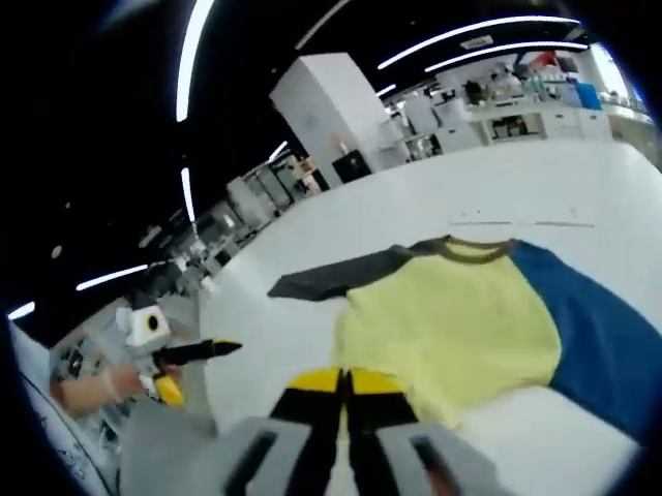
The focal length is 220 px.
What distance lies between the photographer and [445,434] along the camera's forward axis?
4.8cm

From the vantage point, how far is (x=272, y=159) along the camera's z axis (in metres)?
5.111

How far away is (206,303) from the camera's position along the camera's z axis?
39.50 inches

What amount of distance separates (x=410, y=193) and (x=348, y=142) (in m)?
2.329

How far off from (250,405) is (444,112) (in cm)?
248.6

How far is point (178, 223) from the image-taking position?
14.863 feet

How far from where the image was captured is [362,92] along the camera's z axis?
2.370m

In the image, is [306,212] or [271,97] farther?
[271,97]

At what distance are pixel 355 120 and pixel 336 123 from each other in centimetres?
24.4

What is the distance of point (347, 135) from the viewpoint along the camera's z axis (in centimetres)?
241.7

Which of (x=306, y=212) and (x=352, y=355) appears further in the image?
(x=306, y=212)

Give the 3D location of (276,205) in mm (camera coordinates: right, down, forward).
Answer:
(-1723, -1650, 5468)

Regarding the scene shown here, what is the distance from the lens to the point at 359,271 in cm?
42.1

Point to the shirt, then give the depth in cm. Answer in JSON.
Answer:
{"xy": [455, 320], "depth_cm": 21.3}

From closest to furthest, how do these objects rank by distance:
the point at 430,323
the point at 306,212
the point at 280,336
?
the point at 430,323, the point at 280,336, the point at 306,212

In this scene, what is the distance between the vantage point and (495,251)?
0.257m

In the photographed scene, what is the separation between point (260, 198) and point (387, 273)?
226.12 inches

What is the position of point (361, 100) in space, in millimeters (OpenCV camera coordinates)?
(281, -2311, 2365)
